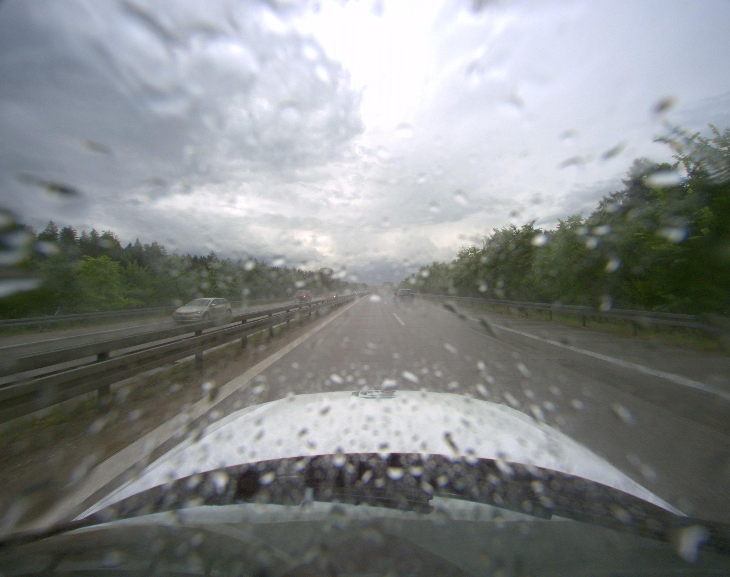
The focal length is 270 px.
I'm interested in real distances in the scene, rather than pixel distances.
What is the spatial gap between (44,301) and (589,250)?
30010mm

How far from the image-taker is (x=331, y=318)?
1466 centimetres

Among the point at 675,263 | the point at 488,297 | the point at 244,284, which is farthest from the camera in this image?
the point at 244,284

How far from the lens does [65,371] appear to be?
11.4 ft

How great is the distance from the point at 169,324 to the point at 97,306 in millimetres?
20439

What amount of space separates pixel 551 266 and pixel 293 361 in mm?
15547

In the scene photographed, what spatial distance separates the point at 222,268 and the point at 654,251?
38.0 metres

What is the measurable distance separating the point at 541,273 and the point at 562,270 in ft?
3.28

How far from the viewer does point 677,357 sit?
223 inches

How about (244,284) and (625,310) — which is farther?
(244,284)

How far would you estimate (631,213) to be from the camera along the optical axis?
1167 centimetres

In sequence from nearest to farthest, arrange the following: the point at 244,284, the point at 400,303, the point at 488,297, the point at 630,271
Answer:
the point at 630,271
the point at 400,303
the point at 488,297
the point at 244,284

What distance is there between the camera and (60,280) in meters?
16.8

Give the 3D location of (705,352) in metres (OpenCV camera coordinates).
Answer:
(7.55, 1.45, 6.14)

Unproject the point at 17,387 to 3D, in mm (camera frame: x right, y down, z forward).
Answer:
(-3938, 1107, 3054)

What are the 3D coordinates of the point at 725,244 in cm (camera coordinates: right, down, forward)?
(1096, -130, 841)

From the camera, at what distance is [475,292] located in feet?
98.6

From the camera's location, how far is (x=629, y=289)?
11150 mm

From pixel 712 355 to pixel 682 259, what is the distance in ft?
14.3

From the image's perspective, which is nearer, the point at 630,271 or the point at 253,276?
the point at 630,271

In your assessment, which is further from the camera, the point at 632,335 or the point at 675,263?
the point at 675,263

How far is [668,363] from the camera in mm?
5229

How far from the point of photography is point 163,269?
1074 inches
